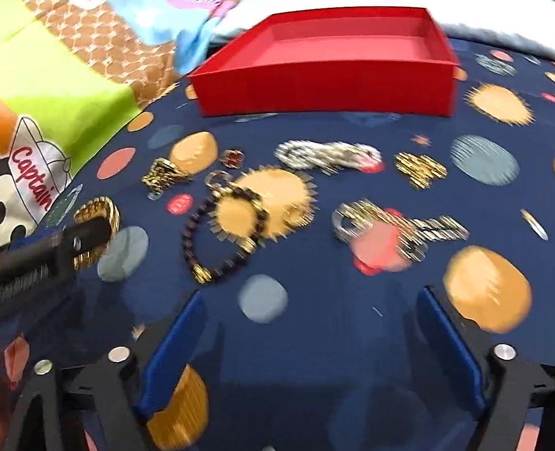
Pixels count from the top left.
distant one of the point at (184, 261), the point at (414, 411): The point at (184, 261)
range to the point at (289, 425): 11.3 cm
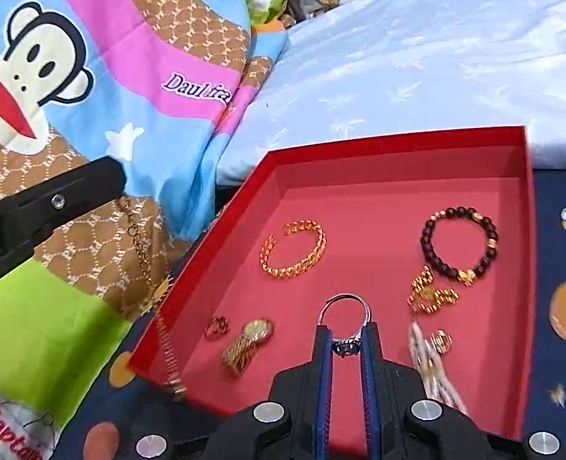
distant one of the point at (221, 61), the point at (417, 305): The point at (221, 61)
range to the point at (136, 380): 29.7 cm
